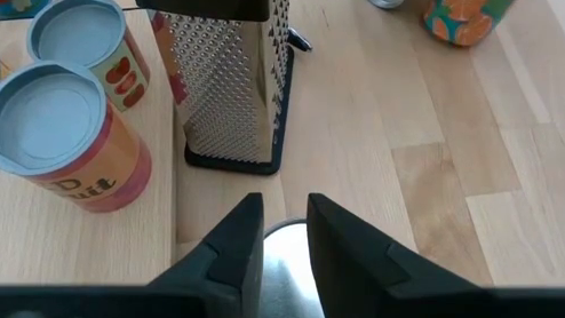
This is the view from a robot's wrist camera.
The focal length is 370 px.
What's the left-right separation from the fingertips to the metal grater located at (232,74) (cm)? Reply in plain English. The side-to-side move that centers the gripper on the metal grater located at (232,74) is 2.1 cm left.
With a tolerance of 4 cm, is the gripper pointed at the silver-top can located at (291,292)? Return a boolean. false
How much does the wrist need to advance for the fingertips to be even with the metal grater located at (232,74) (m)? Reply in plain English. The forward distance from the fingertips along the tool axis to the metal grater located at (232,74) is 0.094 m.
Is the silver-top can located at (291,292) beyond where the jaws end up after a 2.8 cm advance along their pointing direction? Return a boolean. true
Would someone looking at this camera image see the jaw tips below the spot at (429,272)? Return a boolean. False.
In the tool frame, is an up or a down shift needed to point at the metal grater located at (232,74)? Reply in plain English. In the gripper's frame, pointing straight at the metal grater located at (232,74) requires the gripper to move up.
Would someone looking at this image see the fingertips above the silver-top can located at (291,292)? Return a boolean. True.
